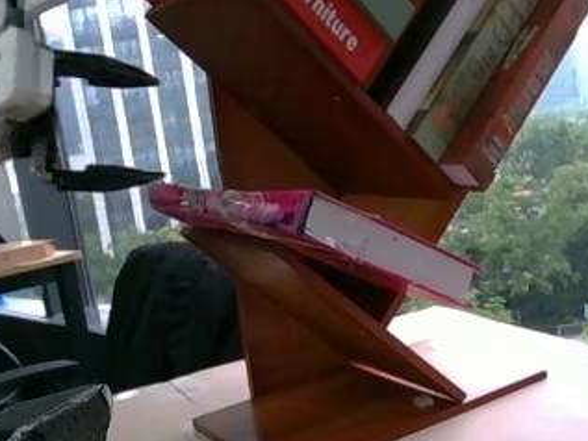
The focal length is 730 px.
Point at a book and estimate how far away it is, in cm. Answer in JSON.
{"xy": [332, 232], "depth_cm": 39.8}
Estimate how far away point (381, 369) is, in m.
0.625
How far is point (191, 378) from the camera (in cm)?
73.7
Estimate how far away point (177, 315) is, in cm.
100.2
